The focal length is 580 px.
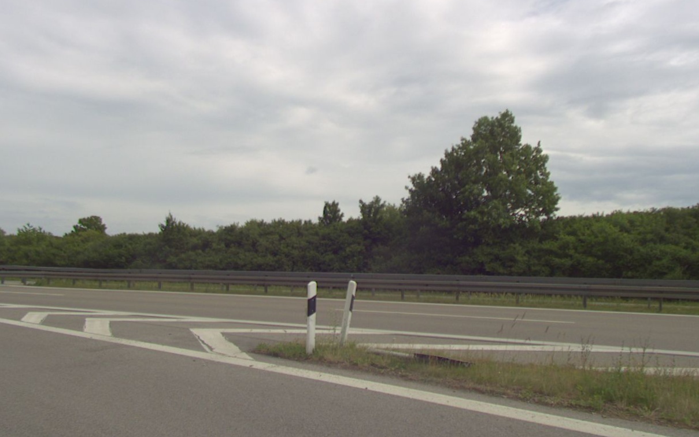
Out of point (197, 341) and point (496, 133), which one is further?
point (496, 133)

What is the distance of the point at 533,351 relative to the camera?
8.71m

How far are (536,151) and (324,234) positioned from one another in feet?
55.7

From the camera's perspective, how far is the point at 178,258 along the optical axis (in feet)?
168

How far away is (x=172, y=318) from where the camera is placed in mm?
13486

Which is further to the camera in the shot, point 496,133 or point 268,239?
point 268,239

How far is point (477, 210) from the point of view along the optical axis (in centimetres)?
3899

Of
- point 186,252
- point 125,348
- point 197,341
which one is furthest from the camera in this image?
point 186,252

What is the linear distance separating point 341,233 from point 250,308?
97.3ft

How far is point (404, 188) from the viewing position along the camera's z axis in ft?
142

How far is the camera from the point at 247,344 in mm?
9339

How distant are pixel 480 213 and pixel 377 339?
29.8 m

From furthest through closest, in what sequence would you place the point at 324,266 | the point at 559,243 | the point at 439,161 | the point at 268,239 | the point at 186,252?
the point at 186,252 > the point at 268,239 > the point at 324,266 > the point at 439,161 > the point at 559,243

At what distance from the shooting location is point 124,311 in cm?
1523

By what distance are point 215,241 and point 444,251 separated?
69.8 ft

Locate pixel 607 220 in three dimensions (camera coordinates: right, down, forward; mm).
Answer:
(16514, 168, 37877)

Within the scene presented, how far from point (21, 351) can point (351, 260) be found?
3485 cm

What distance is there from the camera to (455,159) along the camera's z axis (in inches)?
1608

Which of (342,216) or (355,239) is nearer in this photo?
(355,239)

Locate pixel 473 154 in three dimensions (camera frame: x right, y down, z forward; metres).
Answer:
(8.32, -4.18, 39.71)

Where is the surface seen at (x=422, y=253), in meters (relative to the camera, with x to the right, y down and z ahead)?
(5.37, 2.51, 42.56)

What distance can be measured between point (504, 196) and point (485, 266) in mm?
4955

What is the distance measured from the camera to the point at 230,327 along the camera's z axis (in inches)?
464
